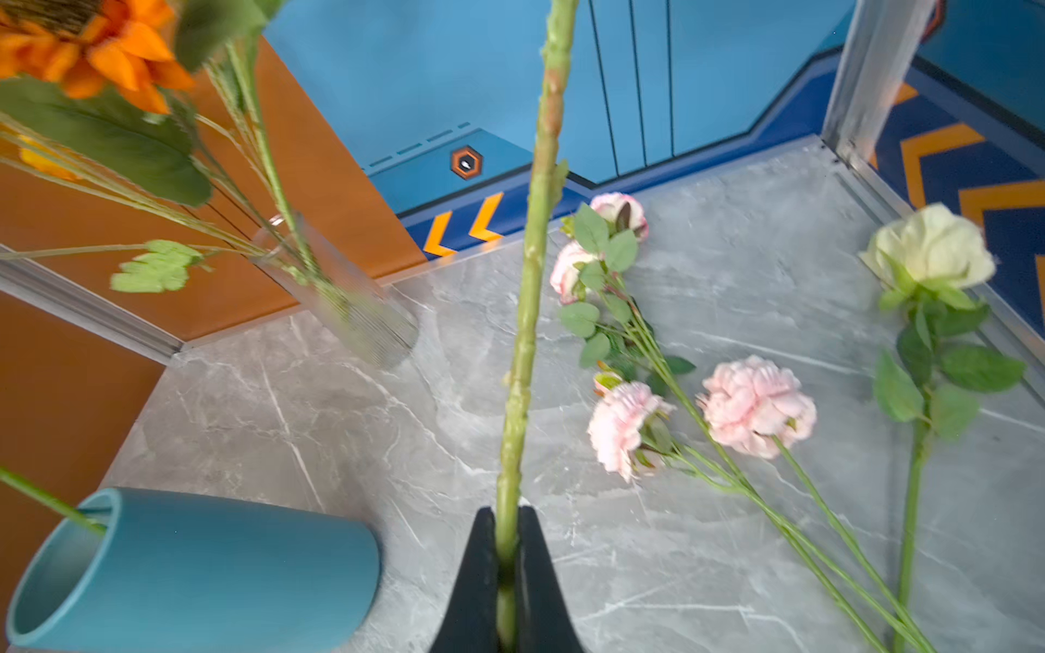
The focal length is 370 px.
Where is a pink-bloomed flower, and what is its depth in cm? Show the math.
Pixel: (756, 406)
Edge pixels: (739, 450), (775, 364)
Size in pixels = √((775 - 739)² + (450 - 364)²) = 93 px
Actual size ≈ 7.0 cm
Depth = focal length × actual size / size in pixels = 370 × 7.0 / 93 = 27.8 cm
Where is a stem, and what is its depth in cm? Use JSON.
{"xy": [506, 524], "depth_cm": 7.8}
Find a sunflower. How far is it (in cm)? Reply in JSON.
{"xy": [81, 44], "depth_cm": 14.0}
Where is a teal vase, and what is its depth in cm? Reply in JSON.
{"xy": [204, 574], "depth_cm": 22.7}
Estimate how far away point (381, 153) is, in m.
0.479
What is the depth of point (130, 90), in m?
0.147
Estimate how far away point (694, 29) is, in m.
0.384
